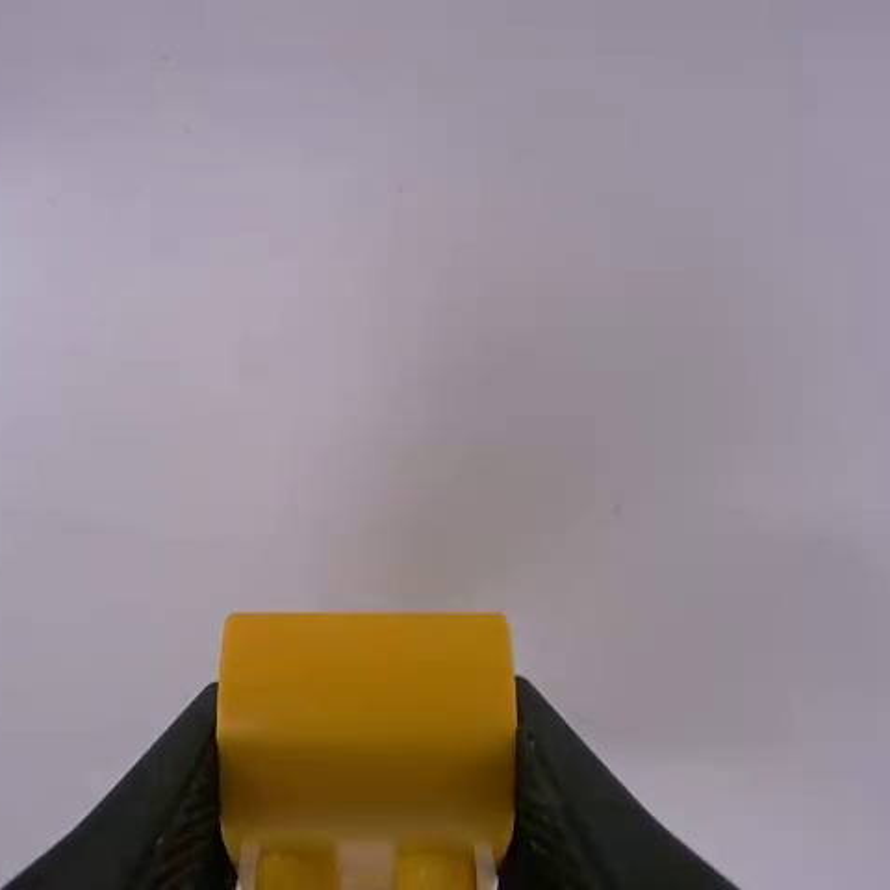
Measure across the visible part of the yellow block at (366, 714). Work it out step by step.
Actual size ≈ 2.5 cm
Endpoints: (366, 614), (366, 840)
Size in pixels = 840 − 614 = 226 px
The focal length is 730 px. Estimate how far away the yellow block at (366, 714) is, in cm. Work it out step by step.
Distance = focal length × actual size ÷ size in pixels = 730 × 2.5 ÷ 226 = 8.1 cm
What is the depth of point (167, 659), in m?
0.172
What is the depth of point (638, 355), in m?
0.147
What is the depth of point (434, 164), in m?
0.146
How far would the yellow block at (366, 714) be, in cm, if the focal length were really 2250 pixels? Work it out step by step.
Distance = focal length × actual size ÷ size in pixels = 2250 × 2.5 ÷ 226 = 24.9 cm
